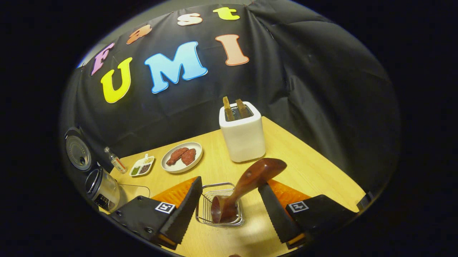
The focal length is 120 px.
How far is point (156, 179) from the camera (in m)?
0.36
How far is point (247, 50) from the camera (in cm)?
62.1
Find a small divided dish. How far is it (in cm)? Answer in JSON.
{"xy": [142, 166], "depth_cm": 43.8}
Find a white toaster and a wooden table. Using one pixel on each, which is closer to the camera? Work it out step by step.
White toaster: pixel (243, 134), depth ≈ 30.2 cm
Wooden table: pixel (314, 167), depth ≈ 24.3 cm
Depths: 24.3 < 30.2
Answer: wooden table
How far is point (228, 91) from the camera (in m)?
0.70
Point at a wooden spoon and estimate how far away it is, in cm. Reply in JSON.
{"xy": [247, 185], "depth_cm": 10.7}
